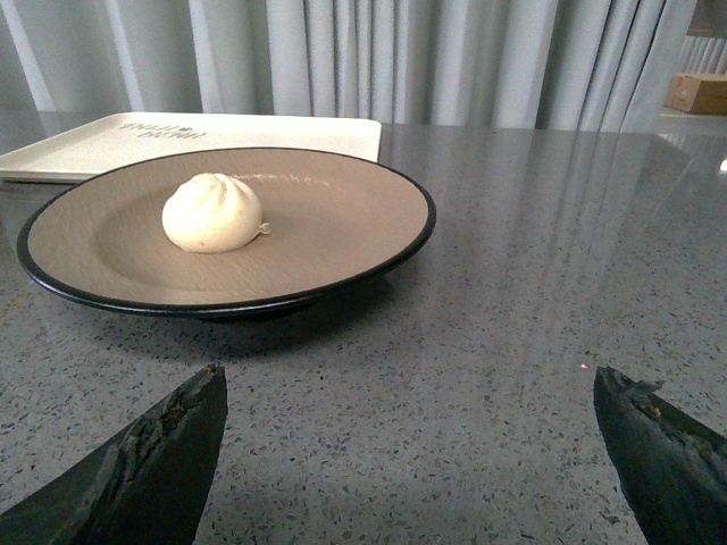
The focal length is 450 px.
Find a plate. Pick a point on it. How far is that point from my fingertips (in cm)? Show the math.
Where the fingertips would meet: at (399, 379), depth ≈ 10.0 cm
Plate: at (347, 216), depth ≈ 30.2 cm
Forward = object depth - fingertip depth = 30.2 - 10.0 = 20.2 cm
Right of the fingertips ≈ -1.9 cm
Down from the fingertips ≈ -6.4 cm
Straight-line distance = √(forward² + right² + down²) = √(20.2² + (-1.9)² + (-6.4)²) = 21.3 cm
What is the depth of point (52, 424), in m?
0.181
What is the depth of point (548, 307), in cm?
26.2
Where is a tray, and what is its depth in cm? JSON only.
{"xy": [117, 141], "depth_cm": 56.5}
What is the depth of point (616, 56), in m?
0.615
